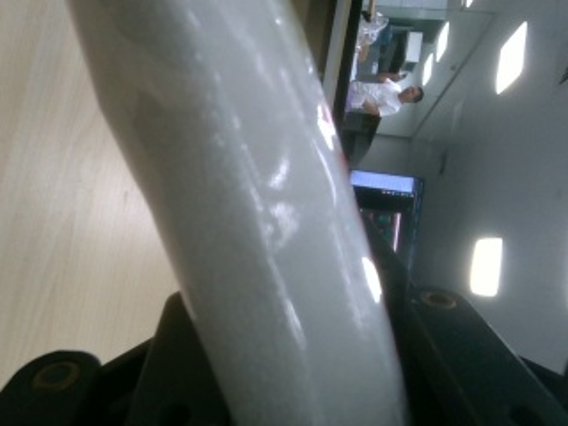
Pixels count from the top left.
Question: Depth order question: does the surface at (409, 41) come after the bag at (256, 220) going away from the camera?
Answer: yes

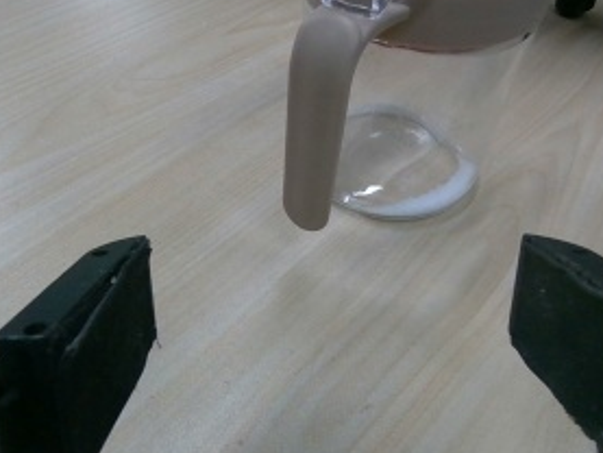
Question: Depth order question: does the surface at (59, 27) come after the jar at (423, 86) going away from the camera?
Answer: yes

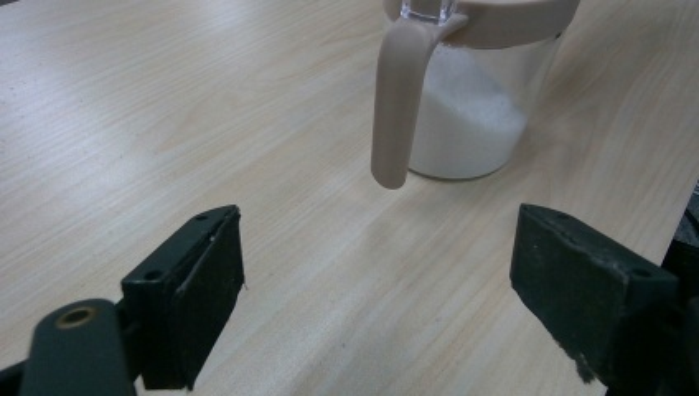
Question: Depth order question: does the surface at (201, 172) come after the jar at (473, 116) going away from the camera?
Answer: yes

